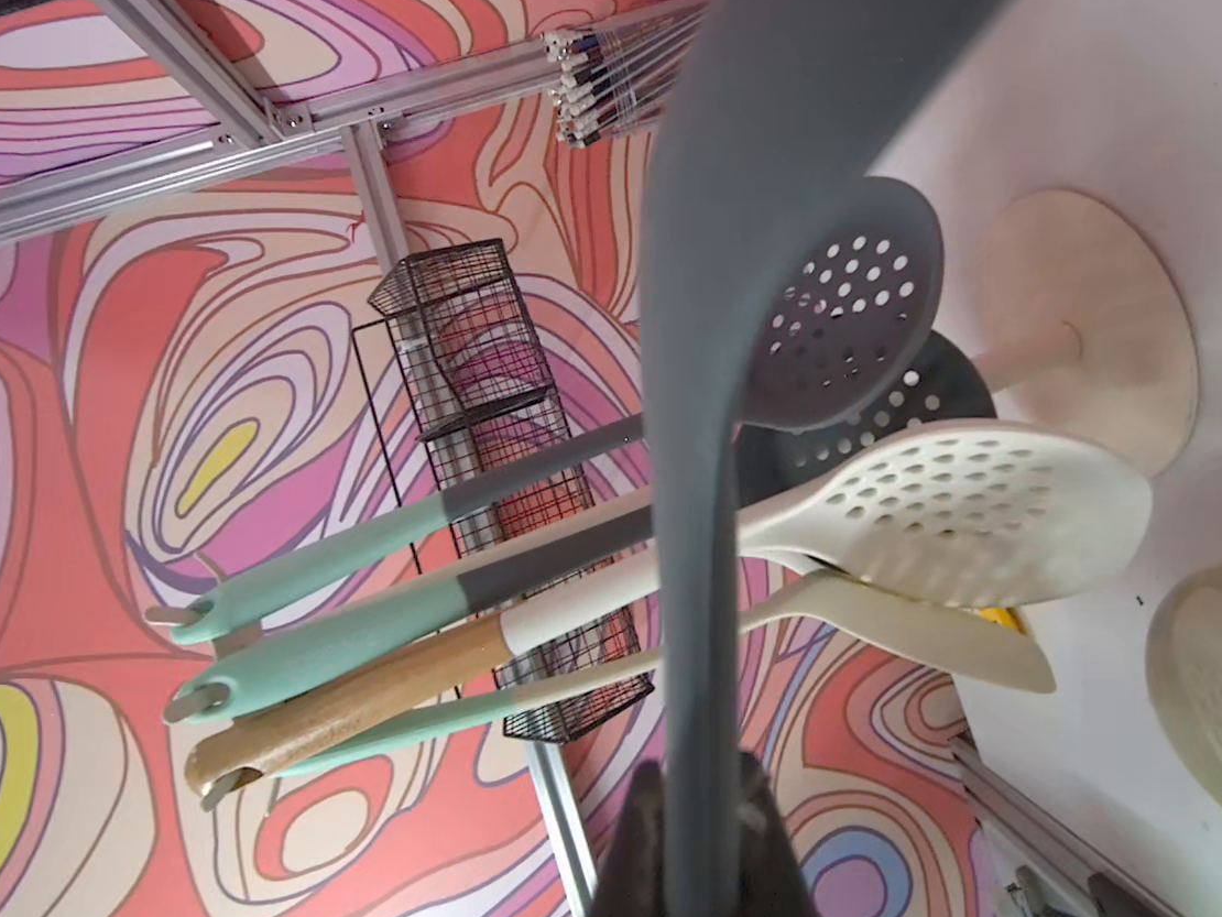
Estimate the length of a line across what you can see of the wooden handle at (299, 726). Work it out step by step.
Real size ≈ 12.0 cm
Edges: (185, 776), (503, 638)
Apparent size = sqrt((503 - 185)^2 + (776 - 638)^2) = 347 px
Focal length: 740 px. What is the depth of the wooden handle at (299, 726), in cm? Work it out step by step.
Depth = focal length * real size / apparent size = 740 * 12.0 / 347 = 25.6 cm
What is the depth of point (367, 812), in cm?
66.0
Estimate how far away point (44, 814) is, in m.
0.626
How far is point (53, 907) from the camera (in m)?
0.618
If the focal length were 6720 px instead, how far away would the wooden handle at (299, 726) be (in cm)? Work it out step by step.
Depth = focal length * real size / apparent size = 6720 * 12.0 / 347 = 232.4 cm
